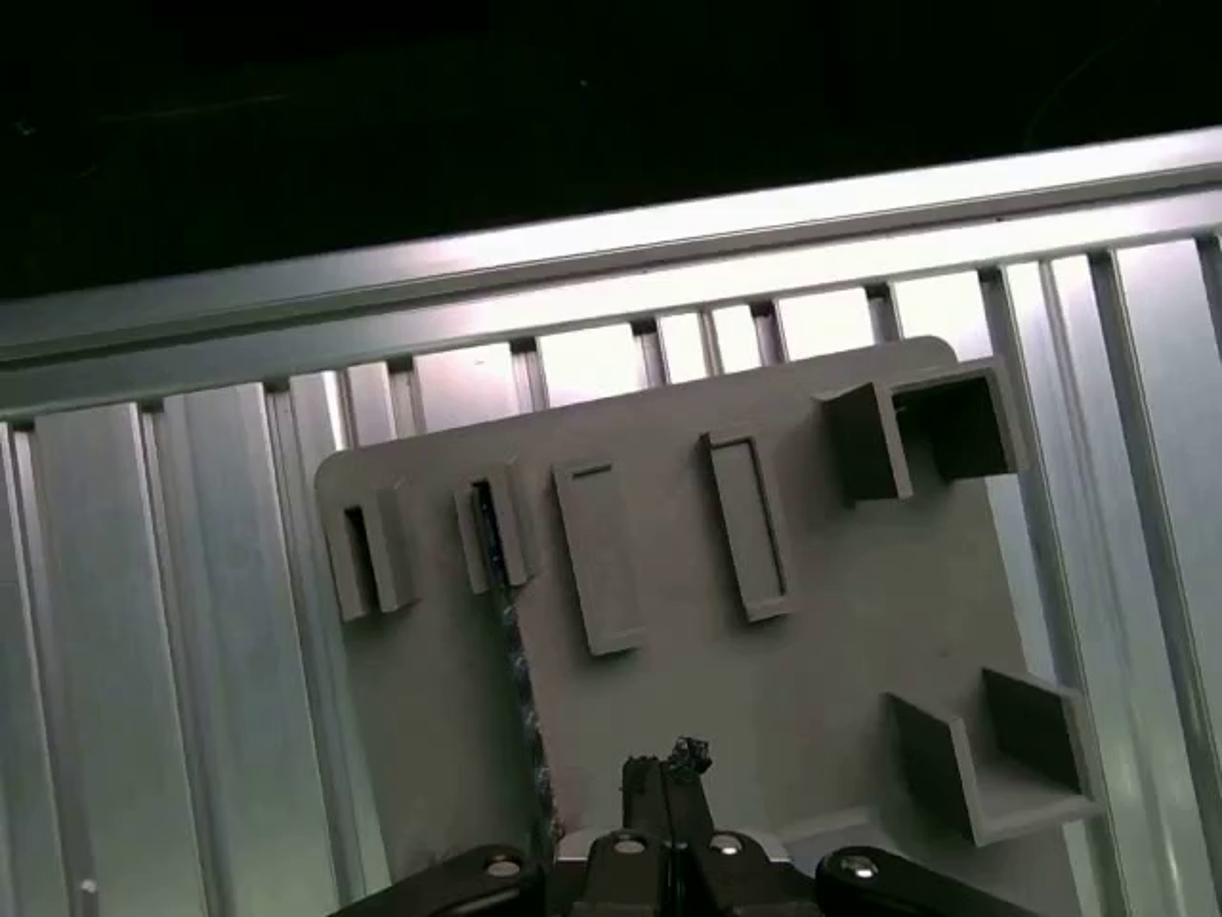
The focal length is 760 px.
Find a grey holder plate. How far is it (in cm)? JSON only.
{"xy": [715, 591], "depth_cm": 23.7}
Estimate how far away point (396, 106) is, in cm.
94.0
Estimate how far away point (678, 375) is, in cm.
24.6
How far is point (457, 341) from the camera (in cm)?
24.4
